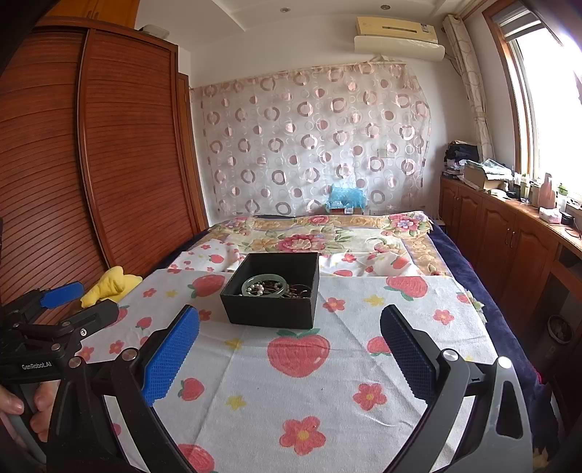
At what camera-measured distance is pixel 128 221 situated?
871 millimetres

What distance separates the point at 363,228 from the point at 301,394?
3.978ft

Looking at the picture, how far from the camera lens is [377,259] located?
2.888 ft

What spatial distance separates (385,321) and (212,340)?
0.269m

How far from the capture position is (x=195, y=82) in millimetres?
1837

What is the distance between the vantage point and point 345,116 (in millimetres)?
1778

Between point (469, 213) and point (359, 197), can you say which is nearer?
point (469, 213)

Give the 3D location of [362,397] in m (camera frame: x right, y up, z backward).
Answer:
(0.077, -0.161, -0.190)

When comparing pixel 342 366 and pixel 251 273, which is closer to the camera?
pixel 342 366

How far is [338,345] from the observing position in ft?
0.868

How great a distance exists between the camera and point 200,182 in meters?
2.296

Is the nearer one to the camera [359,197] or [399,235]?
[399,235]

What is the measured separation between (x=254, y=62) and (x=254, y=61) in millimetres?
13

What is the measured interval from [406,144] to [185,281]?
6.853 feet

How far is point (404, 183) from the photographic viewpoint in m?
1.883

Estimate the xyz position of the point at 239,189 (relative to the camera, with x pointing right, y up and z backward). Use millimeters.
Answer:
(-535, 584, -2270)

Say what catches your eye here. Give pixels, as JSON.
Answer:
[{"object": "pale green bangle", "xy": [267, 285]}]

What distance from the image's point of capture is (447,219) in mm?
1730
